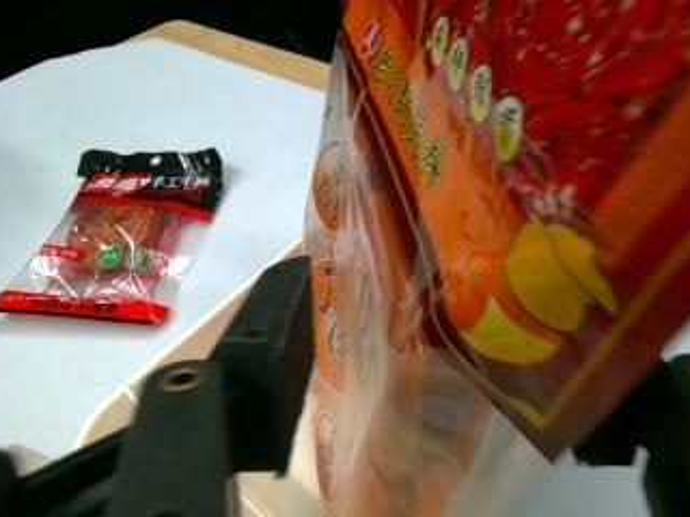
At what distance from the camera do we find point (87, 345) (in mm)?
284

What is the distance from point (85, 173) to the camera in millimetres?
380

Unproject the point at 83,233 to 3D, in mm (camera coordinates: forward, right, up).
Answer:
(319, -171, 16)

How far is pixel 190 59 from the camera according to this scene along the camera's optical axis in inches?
21.11

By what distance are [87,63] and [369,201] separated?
579mm

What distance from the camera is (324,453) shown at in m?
0.18

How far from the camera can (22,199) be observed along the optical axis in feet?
1.28

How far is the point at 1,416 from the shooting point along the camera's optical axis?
0.26 meters

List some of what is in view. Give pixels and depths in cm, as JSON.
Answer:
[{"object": "bag", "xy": [527, 246], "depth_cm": 5.6}]

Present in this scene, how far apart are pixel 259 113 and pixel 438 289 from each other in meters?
0.40

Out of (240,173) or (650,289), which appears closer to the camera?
(650,289)

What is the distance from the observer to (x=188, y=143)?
419 millimetres

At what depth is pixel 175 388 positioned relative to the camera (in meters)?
0.07

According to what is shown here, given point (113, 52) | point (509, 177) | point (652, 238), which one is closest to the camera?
point (652, 238)

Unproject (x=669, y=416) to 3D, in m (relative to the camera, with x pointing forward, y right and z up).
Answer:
(0.061, 0.045, -0.022)

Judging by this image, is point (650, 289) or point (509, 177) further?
point (509, 177)

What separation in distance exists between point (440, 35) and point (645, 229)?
0.06 meters

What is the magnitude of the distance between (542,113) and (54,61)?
665mm
